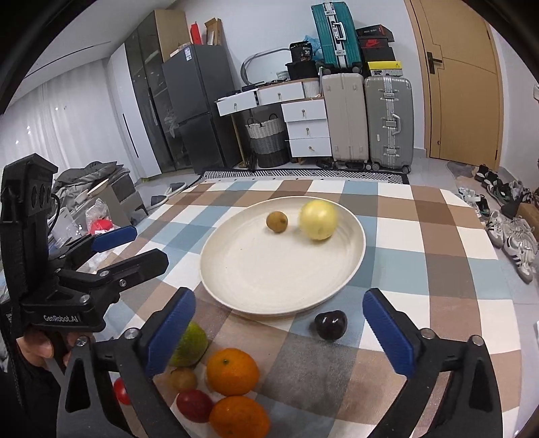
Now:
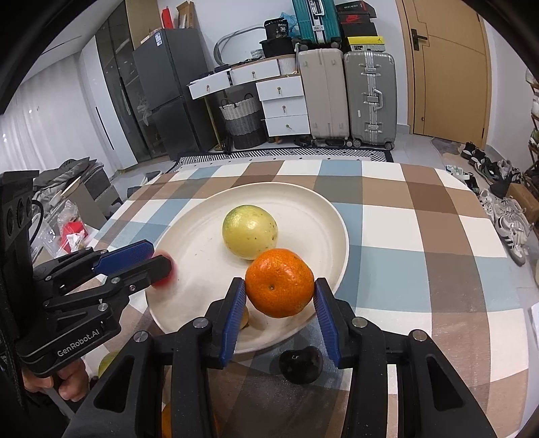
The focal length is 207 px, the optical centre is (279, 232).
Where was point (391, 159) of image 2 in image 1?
[407, 182]
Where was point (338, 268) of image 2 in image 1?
[356, 261]
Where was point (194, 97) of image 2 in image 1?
[221, 114]
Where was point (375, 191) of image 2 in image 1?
[388, 207]
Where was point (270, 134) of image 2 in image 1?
[293, 154]
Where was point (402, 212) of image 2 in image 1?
[409, 223]
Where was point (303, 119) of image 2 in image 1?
[325, 141]
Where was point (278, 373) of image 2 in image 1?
[311, 335]
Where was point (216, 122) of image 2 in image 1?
[241, 139]
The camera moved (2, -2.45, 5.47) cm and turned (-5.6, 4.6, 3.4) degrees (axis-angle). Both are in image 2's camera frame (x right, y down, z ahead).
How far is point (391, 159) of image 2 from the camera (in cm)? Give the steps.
Match in image 1: (407, 182)
Lens distortion: too large to triangulate
Depth: about 119.6 cm
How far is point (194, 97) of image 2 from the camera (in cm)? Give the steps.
Match in image 1: (221, 114)
Lens distortion: too large to triangulate
Depth: about 142.3 cm
